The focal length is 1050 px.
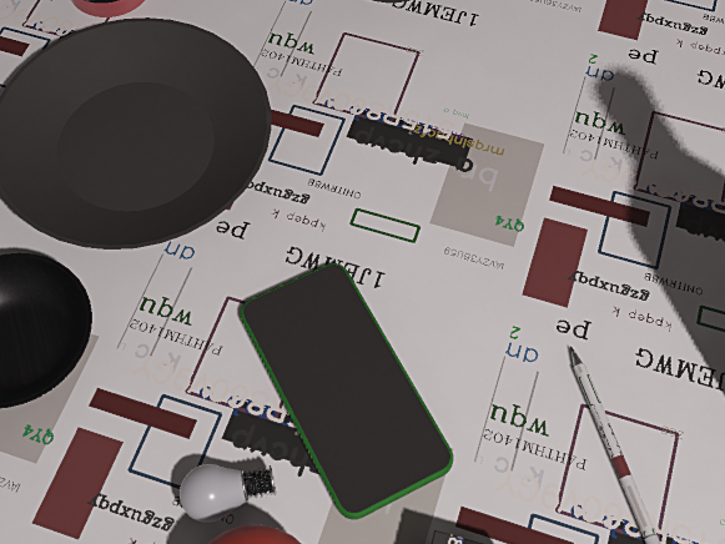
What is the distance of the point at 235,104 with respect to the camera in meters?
0.705

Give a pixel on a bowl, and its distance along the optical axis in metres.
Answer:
(5, 331), 0.636 metres

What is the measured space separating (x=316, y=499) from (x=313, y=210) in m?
0.189

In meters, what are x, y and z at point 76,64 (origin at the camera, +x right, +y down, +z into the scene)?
(-0.196, -0.143, 0.718)

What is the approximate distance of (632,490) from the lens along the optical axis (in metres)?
0.587

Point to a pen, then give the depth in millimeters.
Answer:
(618, 458), 596 millimeters

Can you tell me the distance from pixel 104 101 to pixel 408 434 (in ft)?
1.028

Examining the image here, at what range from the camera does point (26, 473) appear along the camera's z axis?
59.9 cm

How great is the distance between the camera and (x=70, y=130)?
0.706m

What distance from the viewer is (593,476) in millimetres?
599

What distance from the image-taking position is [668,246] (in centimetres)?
66.8

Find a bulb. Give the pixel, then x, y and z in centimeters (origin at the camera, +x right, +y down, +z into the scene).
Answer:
(221, 490), at (-7.5, 11.7, 56.6)

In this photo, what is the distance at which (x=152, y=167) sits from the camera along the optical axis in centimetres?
69.2

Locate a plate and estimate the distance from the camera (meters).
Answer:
(129, 134), 0.704 meters

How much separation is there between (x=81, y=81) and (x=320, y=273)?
223 millimetres

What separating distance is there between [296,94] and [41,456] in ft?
0.959

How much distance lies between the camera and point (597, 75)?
2.403 feet

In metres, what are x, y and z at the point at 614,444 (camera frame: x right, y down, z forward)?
(0.142, 0.098, 0.600)
